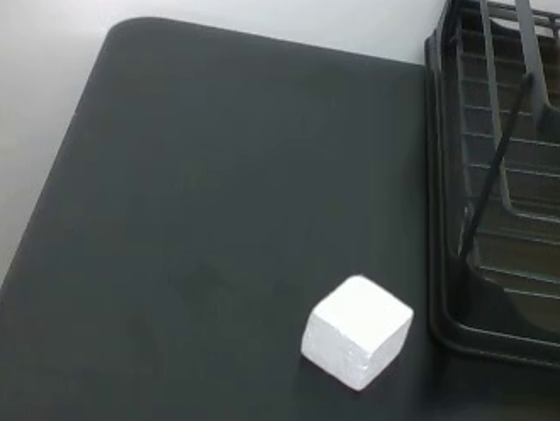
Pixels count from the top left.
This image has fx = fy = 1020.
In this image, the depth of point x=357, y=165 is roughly 23.5 inches.
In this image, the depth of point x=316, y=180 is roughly 22.8 inches.
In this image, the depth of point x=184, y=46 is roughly 26.6 inches.
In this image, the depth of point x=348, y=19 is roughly 28.6 inches.
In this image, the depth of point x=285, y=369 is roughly 18.1 inches.
